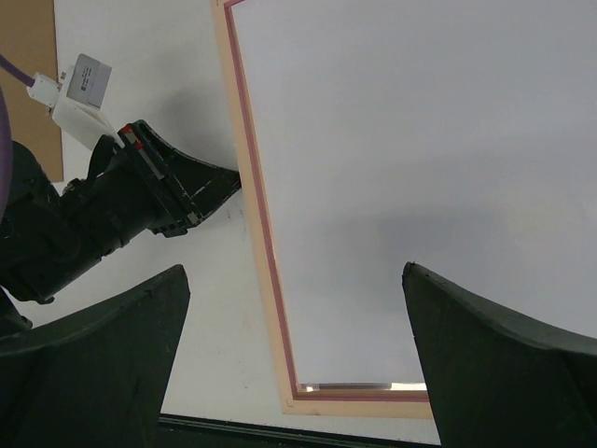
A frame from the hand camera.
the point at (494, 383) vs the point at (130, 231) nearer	the point at (494, 383)
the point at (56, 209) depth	0.250m
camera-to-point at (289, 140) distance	0.371m
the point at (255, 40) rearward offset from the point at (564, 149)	0.105m
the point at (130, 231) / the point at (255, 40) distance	0.238m
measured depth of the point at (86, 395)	0.079m
